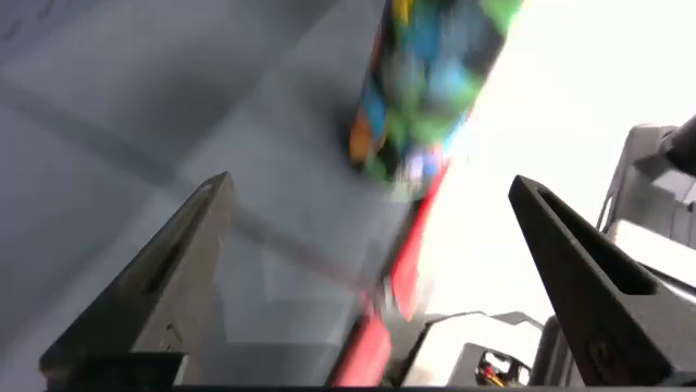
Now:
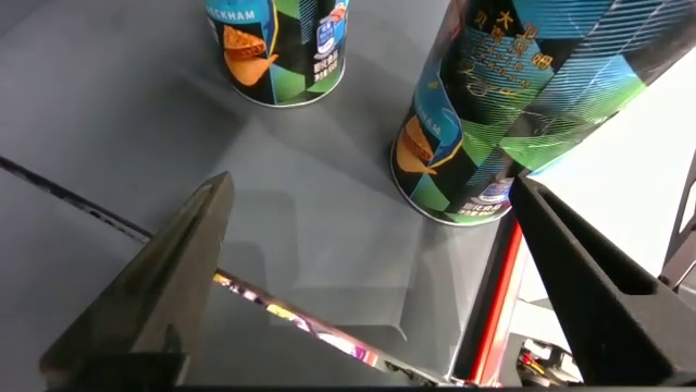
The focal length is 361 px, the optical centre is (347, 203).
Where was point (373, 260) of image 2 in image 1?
[324, 201]
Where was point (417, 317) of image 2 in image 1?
[352, 240]
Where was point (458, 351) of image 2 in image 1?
[380, 264]
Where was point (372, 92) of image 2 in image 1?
[335, 89]
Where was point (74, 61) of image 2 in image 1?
[110, 51]
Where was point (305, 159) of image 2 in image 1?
[280, 131]
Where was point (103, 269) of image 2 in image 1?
[125, 194]
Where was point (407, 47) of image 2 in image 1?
[364, 60]
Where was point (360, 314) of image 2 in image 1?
[312, 235]
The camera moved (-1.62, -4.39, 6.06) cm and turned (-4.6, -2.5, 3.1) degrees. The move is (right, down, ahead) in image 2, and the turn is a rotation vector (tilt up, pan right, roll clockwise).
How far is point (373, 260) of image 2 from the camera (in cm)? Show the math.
Match in image 1: (324, 201)
Lens distortion: small
Corrected for the turn = (324, 201) rotated by (4.6, 2.5, -3.1) degrees = (339, 173)
Parallax in y = 173 - 260 = -87 px
Pixels from centre = 173 - 203 = -30 px
Depth = (focal length * move down - pixels from centre * move ahead) / parallax = (361 * (-4.39) - (-30) * 6.06) / (-87) = (-1584.79 - (-181.8)) / (-87) = -1402.99 / (-87) = 16.1 cm
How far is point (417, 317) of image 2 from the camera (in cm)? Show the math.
Match in image 1: (352, 240)
Lens distortion: small
Corrected for the turn = (352, 240) rotated by (4.6, 2.5, -3.1) degrees = (369, 210)
Parallax in y = 210 - 317 = -107 px
Pixels from centre = 210 - 203 = 7 px
Depth = (focal length * move down - pixels from centre * move ahead) / parallax = (361 * (-4.39) - 7 * 6.06) / (-107) = (-1584.79 - 42.42) / (-107) = -1627.21 / (-107) = 15.2 cm
